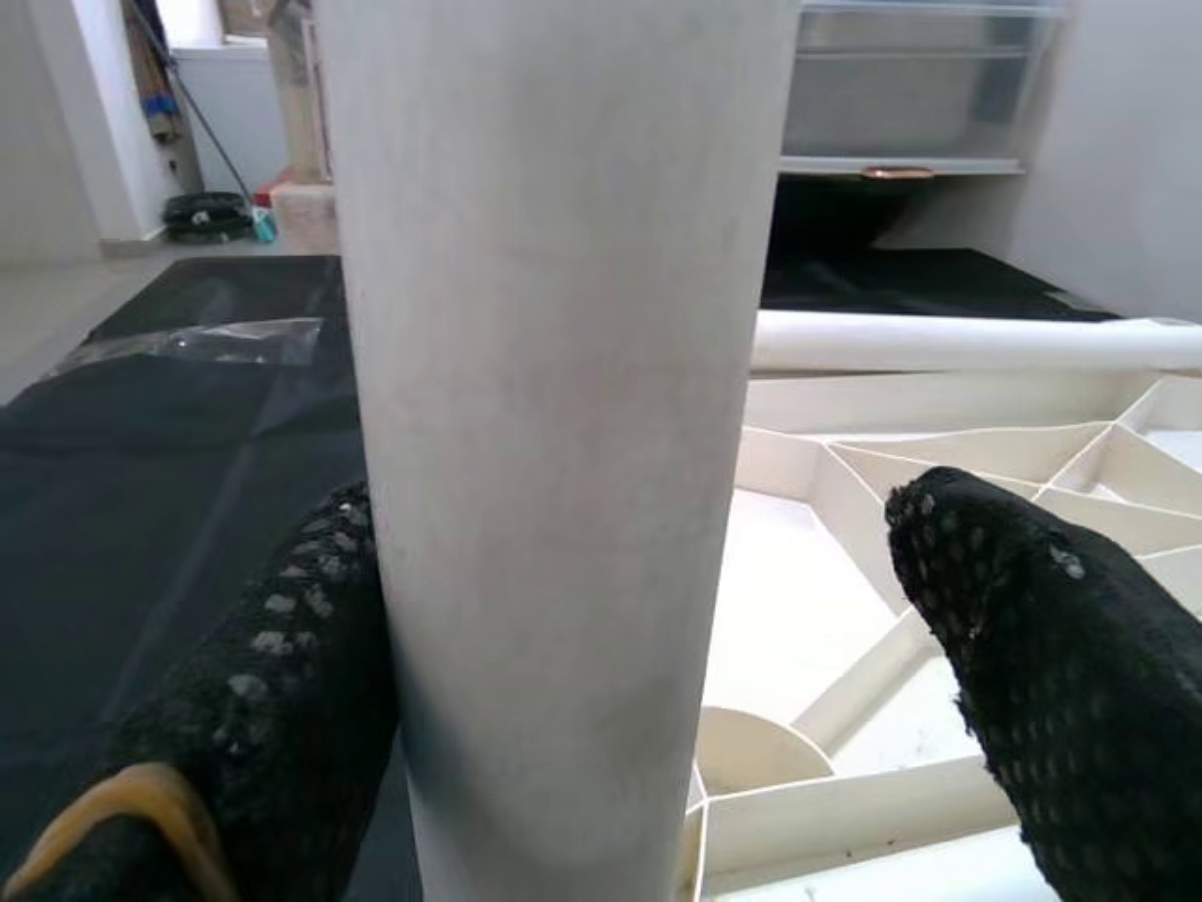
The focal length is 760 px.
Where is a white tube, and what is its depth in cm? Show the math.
Position in the image: (795, 342)
Opposite edges: (976, 320), (976, 369)
Size in the image = 369 - 320 = 49 px
Actual size ≈ 2.8 cm
Depth = focal length · actual size / size in the image = 760 · 2.8 / 49 = 43.4 cm
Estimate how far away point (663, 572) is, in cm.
6.7
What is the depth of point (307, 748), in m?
0.06
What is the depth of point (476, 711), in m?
0.07
